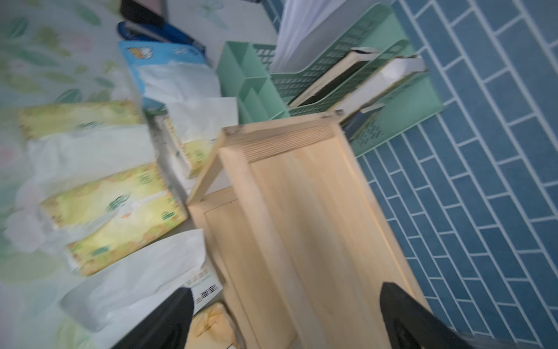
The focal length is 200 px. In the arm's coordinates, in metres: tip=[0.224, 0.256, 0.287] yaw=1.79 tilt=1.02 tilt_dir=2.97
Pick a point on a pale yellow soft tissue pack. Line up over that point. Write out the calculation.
Pale yellow soft tissue pack: pixel (53, 119)
Where the gripper would land: (236, 288)
Offset right in the image ≈ -0.210 m
Offset up in the image ≈ 0.179 m
Image right, in the arm's axes = (cos(yaw), sin(yaw)) = (cos(1.79), sin(1.79)) = (-0.217, 0.976)
Image up, in the arm's axes = (-sin(yaw), cos(yaw)) = (-0.976, -0.217)
Move = offset right × image right + offset up × image up = -0.210 × (-0.217, 0.976) + 0.179 × (-0.976, -0.217) = (-0.129, -0.244) m
Goal = tip + move = (0.224, 0.256) + (-0.129, -0.244) = (0.095, 0.012) m
Length of the move = √((-0.129)² + (-0.244)²) = 0.276 m
Lined up before moving (within 0.02 m)? 0.276 ≥ 0.02, so no
